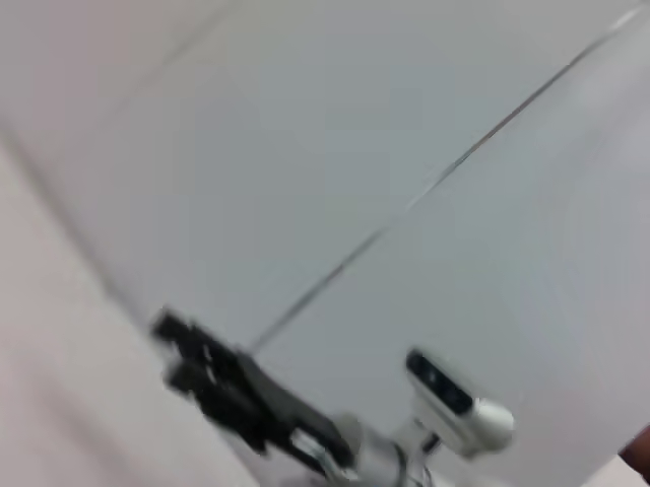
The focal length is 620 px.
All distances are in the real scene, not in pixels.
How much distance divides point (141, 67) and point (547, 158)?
530mm

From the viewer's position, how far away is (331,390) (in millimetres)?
750

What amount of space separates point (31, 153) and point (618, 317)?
767mm

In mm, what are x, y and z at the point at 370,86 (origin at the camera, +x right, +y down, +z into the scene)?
(65, -202, 778)

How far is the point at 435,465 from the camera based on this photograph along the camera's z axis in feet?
2.41

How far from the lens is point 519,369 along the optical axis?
2.398 ft

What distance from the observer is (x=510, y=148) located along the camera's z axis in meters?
0.75

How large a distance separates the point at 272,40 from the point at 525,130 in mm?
337

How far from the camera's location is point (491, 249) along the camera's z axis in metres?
0.74

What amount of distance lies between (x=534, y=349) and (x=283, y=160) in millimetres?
380

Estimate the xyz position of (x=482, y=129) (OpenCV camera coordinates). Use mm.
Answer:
(200, -143, 755)

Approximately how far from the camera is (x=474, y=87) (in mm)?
760

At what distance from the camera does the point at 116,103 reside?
824 mm

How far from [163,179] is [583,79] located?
1.749 feet

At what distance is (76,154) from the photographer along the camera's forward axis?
82.6 centimetres

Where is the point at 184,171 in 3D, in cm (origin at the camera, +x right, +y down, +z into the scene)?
(-17.3, -9.8, 80.4)

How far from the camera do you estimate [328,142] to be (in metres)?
0.78

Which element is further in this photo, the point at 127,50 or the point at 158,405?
the point at 127,50

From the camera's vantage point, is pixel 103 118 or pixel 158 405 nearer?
pixel 158 405

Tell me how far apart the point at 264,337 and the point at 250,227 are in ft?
0.46
